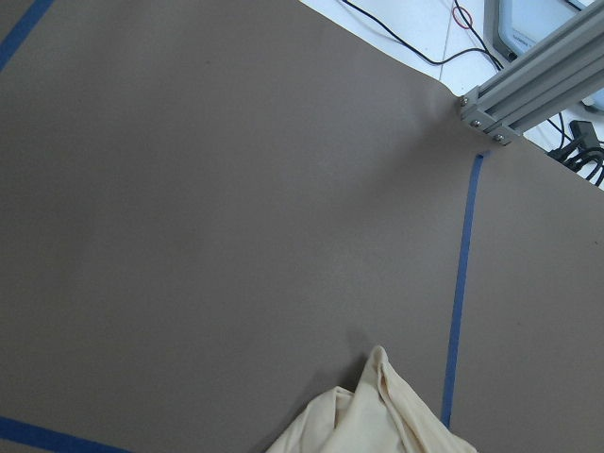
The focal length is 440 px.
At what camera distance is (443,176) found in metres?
0.428

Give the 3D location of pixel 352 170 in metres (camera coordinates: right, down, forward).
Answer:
(0.044, -0.052, 0.384)

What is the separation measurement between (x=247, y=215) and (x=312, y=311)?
0.286 ft

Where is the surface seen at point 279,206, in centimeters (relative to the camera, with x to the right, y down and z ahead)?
(-1.8, -1.8, 34.4)

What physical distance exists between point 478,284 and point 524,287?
0.195 ft

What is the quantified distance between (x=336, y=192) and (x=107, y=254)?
0.604ft

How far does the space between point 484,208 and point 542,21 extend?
0.512 metres

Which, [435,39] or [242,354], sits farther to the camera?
[435,39]

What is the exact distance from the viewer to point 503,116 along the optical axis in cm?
44.0

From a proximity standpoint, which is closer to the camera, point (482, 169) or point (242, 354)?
point (242, 354)

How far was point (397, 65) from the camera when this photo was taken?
17.62 inches

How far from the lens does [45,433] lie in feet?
0.790

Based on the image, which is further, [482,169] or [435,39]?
[435,39]

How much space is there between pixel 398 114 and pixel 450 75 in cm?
28.4

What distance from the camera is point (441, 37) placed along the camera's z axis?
26.44 inches

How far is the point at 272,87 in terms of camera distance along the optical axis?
375 millimetres

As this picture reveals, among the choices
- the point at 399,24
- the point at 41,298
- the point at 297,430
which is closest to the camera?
the point at 41,298

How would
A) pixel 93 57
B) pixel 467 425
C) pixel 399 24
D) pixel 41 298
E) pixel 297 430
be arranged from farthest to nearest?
pixel 399 24 > pixel 467 425 > pixel 93 57 > pixel 297 430 > pixel 41 298

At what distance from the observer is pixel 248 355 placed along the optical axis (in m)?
0.299

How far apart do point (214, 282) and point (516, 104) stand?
0.332 metres

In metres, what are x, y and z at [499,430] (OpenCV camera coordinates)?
(0.164, 0.168, 0.365)

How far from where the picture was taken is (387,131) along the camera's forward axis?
1.362 feet

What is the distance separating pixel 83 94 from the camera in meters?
0.305
